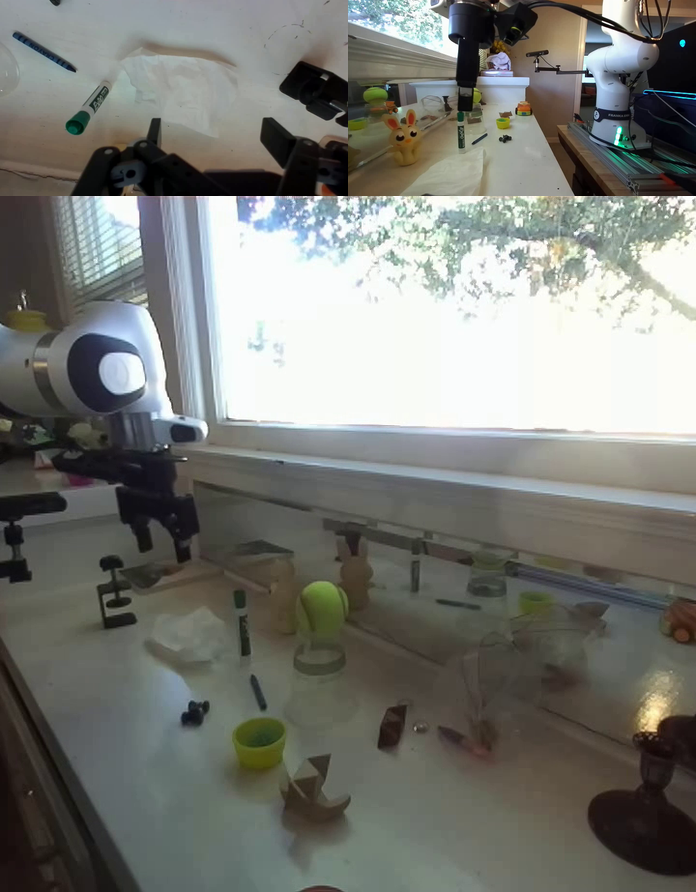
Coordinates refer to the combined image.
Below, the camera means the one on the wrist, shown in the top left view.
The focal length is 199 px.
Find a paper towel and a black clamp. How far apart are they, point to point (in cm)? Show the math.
Paper towel: at (185, 89), depth ~ 32.9 cm
Black clamp: at (312, 87), depth ~ 29.4 cm
Difference in the image plane ~ 18.7 cm
Depth difference = 32.9 - 29.4 = 3.5 cm
Straight-line distance = sqrt(difference in the image plane**2 + depth difference**2) = sqrt(18.7**2 + 3.5**2) = 19.0 cm
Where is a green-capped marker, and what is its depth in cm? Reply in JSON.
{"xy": [92, 106], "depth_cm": 24.4}
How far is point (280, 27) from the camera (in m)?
0.296
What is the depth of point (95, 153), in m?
0.109
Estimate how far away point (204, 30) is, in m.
0.288
